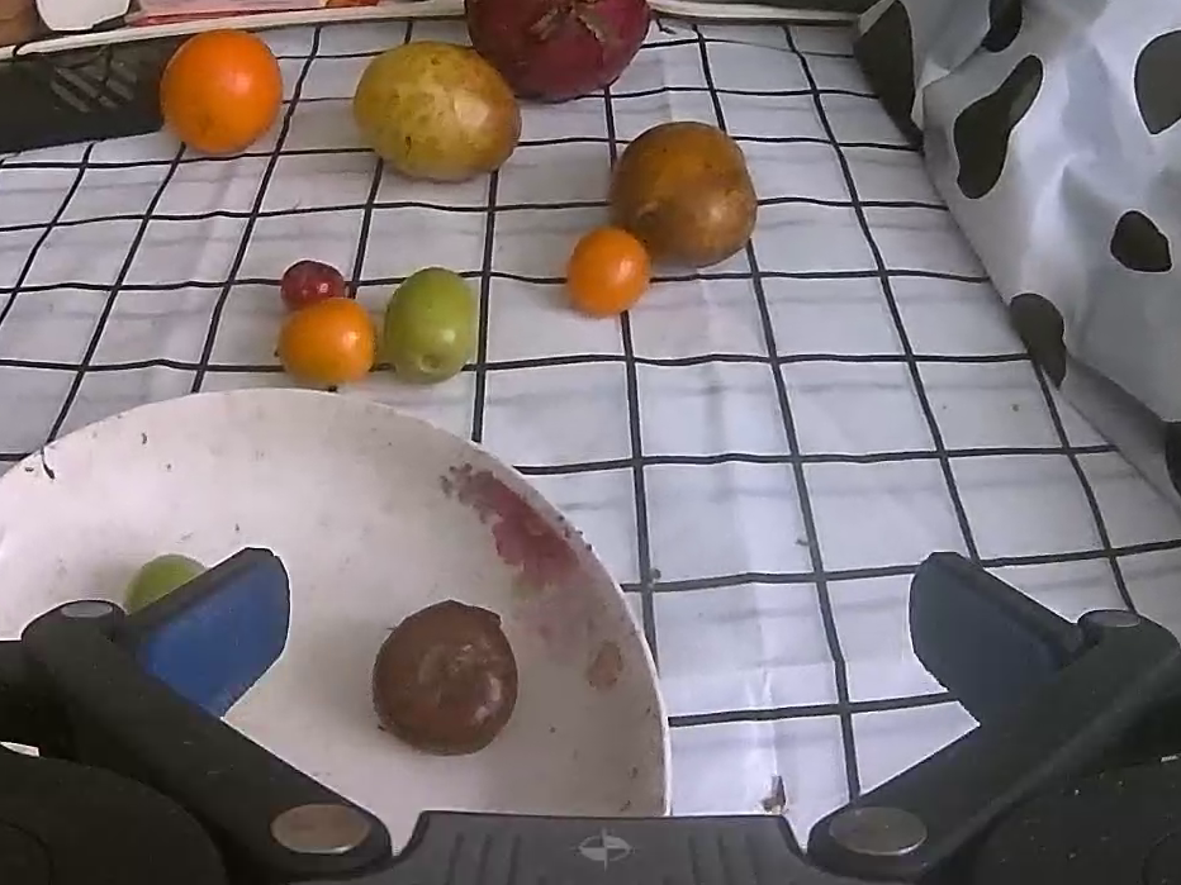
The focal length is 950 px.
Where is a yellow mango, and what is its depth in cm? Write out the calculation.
Location: (435, 110)
Edge pixels: (354, 112), (517, 112)
Size in the image = 517 - 354 = 163 px
Real size ≈ 6.1 cm
Depth = focal length × real size / size in the image = 950 × 6.1 / 163 = 35.6 cm
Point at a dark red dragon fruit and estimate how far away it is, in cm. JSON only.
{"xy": [559, 13], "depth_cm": 35.5}
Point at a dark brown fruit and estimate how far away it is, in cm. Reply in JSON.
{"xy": [445, 677], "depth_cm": 19.8}
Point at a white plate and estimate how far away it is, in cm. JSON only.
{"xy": [363, 462], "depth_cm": 24.3}
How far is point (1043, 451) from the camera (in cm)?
27.4
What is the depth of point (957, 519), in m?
0.256
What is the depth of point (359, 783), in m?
0.197
